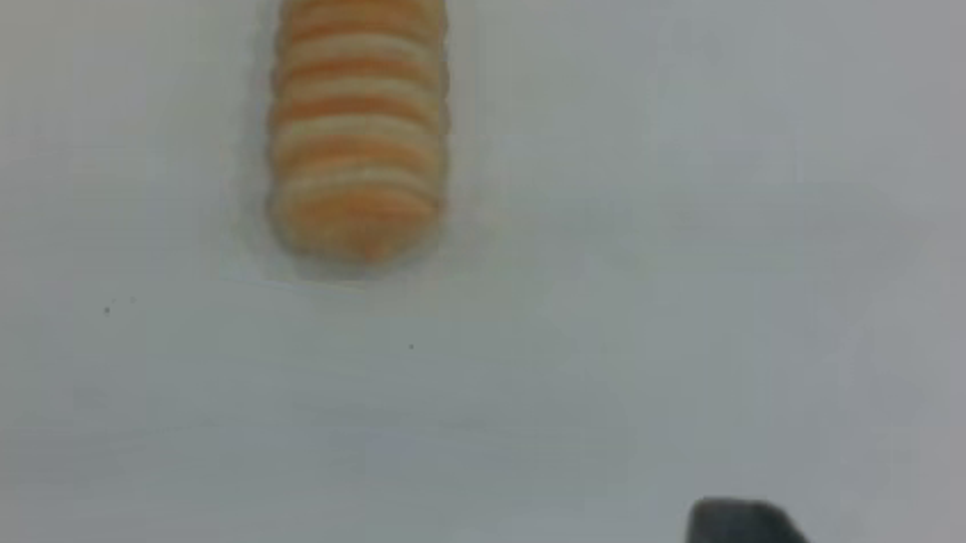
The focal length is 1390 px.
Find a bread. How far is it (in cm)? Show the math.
Location: (357, 119)
Edges: (275, 90), (444, 90)
Span in pixels = 444 − 275 = 169 px
Actual span ≈ 5.9 cm
Depth = focal length × actual span ÷ span in pixels = 1390 × 5.9 ÷ 169 = 48.5 cm
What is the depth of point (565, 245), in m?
0.493
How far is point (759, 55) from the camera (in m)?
0.540
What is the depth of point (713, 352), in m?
0.472
